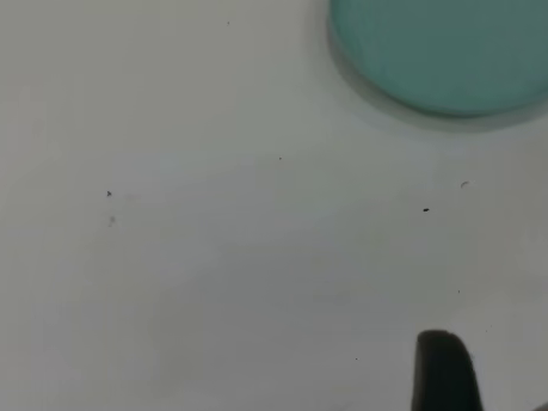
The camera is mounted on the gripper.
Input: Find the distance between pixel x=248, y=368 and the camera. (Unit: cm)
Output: 43.1 cm
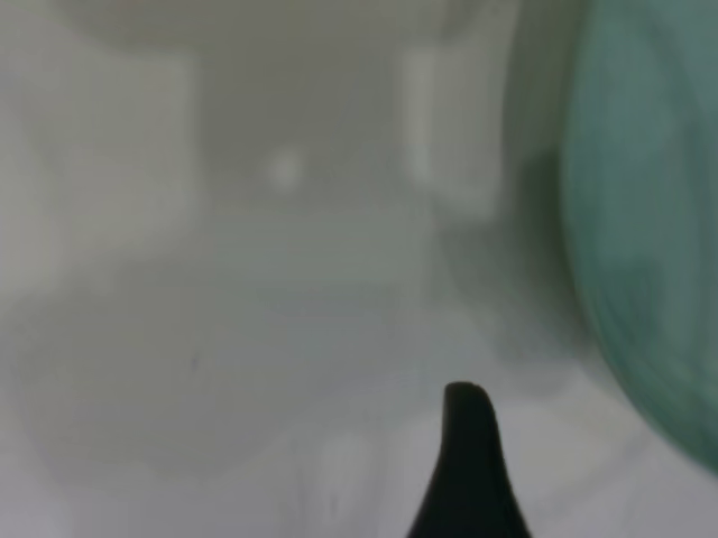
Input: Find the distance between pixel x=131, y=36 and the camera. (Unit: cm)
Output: 15.4 cm
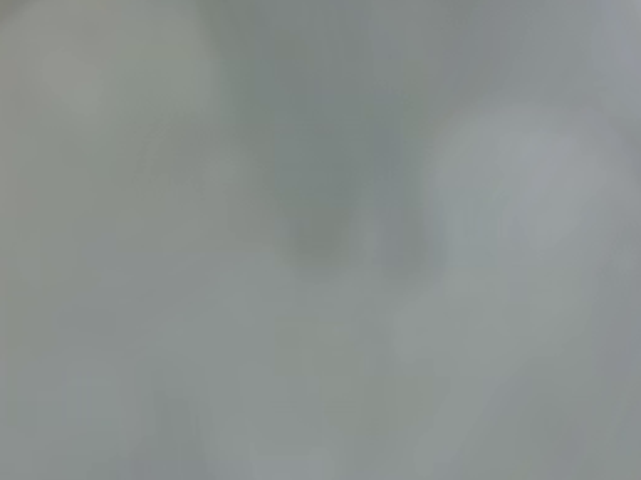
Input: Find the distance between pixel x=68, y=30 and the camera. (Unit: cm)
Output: 45.0 cm
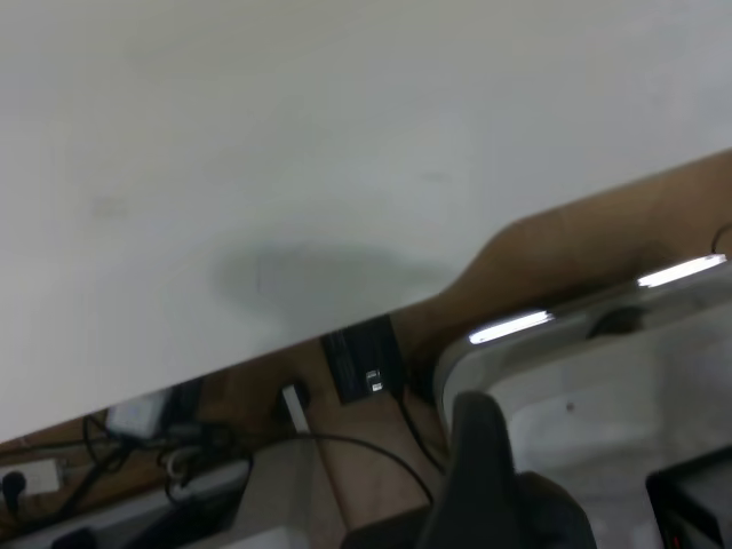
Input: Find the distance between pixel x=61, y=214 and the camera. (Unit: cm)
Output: 36.3 cm
